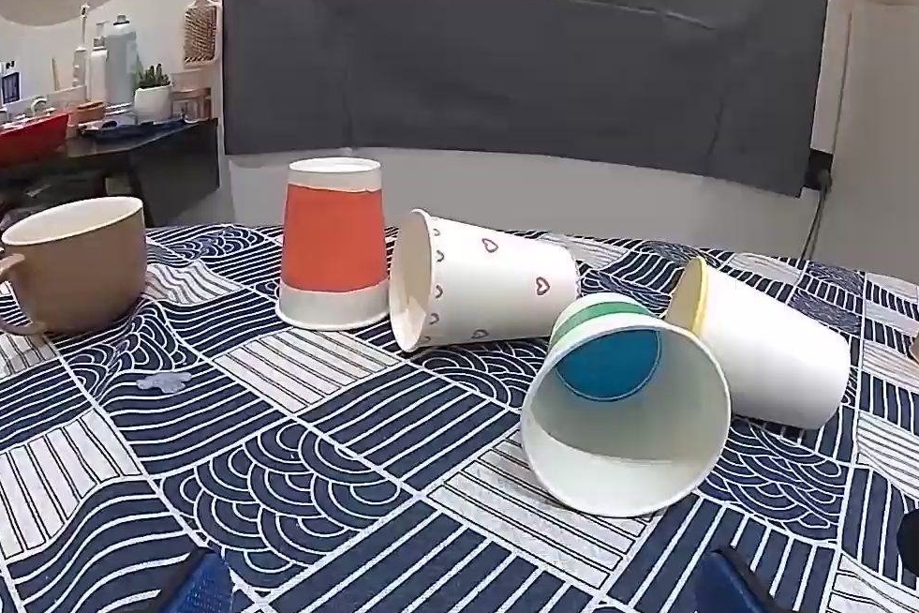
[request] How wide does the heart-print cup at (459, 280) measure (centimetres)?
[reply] 5.8 centimetres wide.
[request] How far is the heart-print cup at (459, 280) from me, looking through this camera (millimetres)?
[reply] Its depth is about 274 millimetres.
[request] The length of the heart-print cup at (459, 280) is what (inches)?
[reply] It's about 4.2 inches long.
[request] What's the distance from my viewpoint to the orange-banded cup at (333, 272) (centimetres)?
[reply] It's roughly 31.3 centimetres from the lens.
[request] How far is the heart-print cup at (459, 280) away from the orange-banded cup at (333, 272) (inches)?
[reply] Estimated: 3.2 inches.
